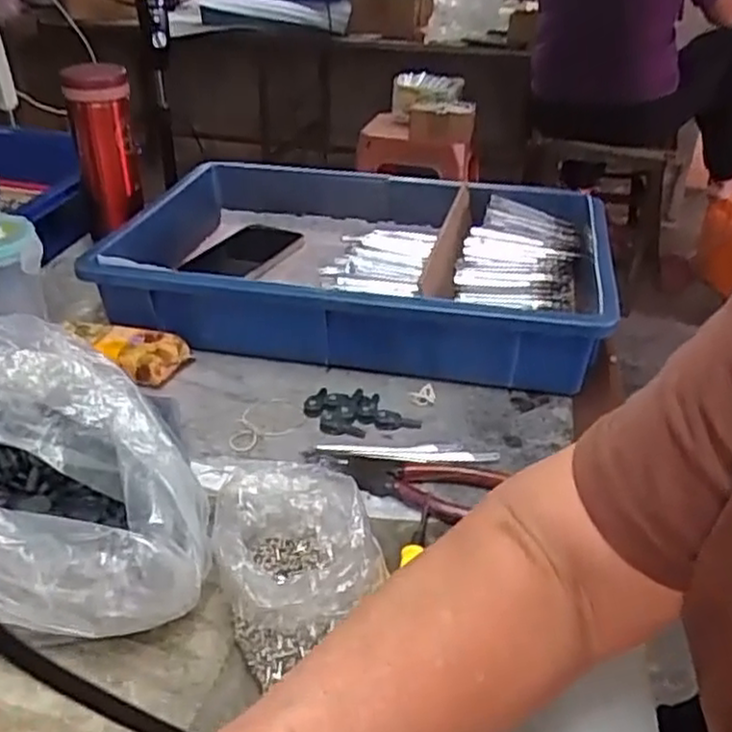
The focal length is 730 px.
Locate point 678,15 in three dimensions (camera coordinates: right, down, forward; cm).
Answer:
(60.1, -67.3, 141.4)

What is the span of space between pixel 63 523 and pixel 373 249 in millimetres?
423

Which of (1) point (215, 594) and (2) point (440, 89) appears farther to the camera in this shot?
(2) point (440, 89)

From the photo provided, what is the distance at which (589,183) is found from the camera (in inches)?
73.81

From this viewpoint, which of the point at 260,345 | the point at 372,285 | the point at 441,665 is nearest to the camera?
the point at 441,665

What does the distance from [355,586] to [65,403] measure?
187 mm

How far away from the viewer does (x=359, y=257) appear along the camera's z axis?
693 millimetres

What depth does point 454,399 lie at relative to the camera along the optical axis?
564mm

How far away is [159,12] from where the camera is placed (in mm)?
1761

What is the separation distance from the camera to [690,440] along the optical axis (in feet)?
0.817

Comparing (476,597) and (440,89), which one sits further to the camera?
(440,89)

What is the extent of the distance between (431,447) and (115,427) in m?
0.213

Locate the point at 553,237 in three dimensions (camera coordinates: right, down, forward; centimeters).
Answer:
(17.3, -11.9, 67.7)

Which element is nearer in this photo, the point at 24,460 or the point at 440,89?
the point at 24,460

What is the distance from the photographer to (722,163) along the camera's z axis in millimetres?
1678

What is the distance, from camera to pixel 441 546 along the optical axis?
0.299 metres

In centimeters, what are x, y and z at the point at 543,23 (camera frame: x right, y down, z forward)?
(34.6, -66.6, 143.0)

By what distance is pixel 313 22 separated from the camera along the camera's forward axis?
182.7 cm

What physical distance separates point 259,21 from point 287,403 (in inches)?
61.77

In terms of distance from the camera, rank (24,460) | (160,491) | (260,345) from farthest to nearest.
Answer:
(260,345)
(24,460)
(160,491)

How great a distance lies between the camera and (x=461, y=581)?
275 mm

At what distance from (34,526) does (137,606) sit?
70 millimetres

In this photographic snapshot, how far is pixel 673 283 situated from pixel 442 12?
2.844ft
